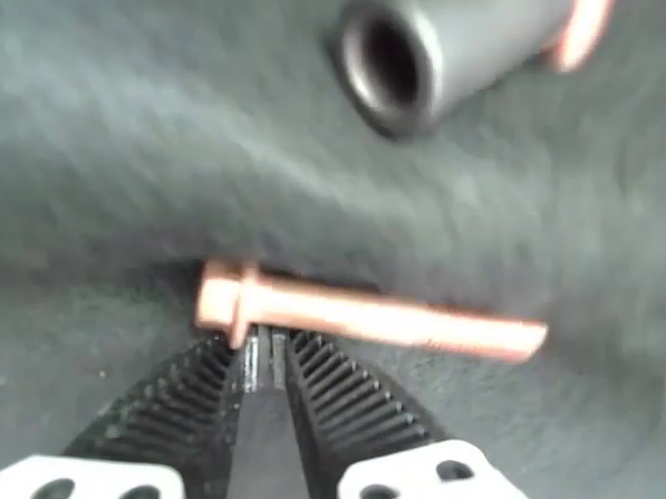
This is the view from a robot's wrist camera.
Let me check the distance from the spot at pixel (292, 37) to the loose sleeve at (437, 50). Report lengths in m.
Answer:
0.023
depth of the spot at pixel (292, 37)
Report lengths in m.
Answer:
0.082
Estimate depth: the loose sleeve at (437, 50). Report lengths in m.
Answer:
0.080
